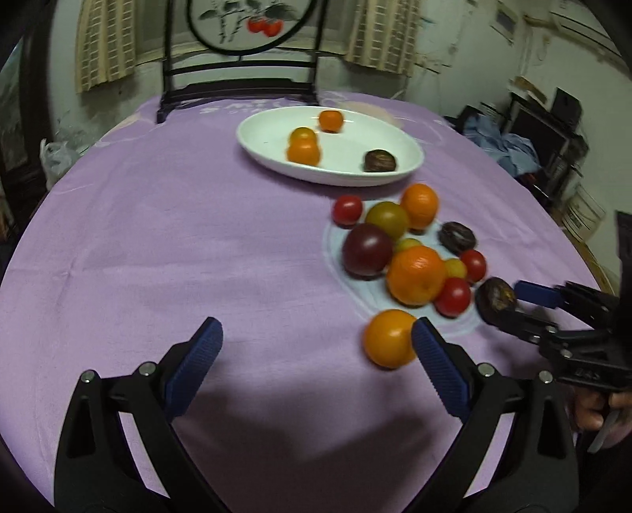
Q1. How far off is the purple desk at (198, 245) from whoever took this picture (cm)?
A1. 18.0

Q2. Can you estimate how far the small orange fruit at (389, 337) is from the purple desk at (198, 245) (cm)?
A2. 15.6

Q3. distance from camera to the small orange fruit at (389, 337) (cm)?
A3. 12.2

